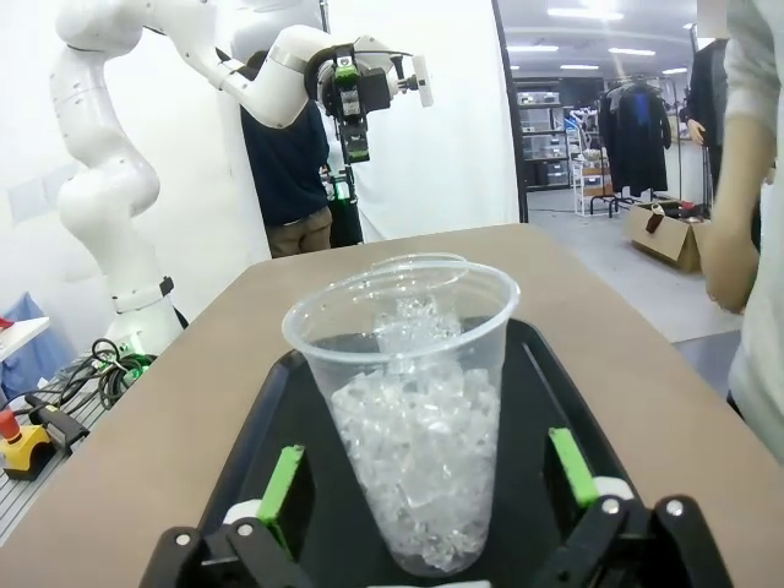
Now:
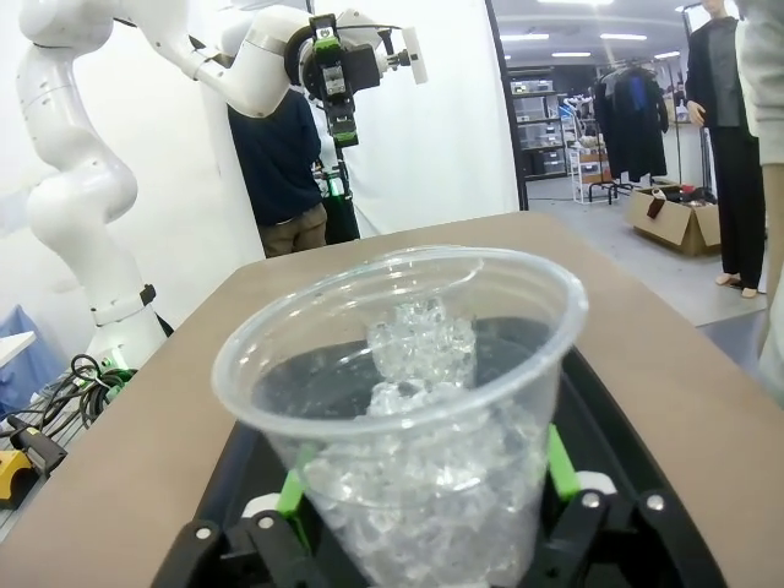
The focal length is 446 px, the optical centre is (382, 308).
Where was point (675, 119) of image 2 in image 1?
[678, 136]
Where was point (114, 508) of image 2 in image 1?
[148, 464]
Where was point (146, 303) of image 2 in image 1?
[164, 293]
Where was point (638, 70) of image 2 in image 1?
[643, 86]
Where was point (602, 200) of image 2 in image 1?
[602, 213]
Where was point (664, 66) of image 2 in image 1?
[669, 84]
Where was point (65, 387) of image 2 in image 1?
[83, 369]
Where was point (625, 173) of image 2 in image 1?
[626, 187]
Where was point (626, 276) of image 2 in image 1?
[600, 285]
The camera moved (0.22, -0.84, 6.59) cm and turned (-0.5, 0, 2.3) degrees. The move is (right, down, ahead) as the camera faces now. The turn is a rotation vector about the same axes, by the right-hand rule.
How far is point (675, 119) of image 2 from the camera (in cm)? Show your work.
Match in image 1: (678, 136)
Lens distortion: too large to triangulate
Depth by eye ≈ 347.3 cm
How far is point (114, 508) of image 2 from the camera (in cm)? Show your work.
Match in image 1: (148, 464)
Lens distortion: too large to triangulate
Depth by eye ≈ 25.3 cm
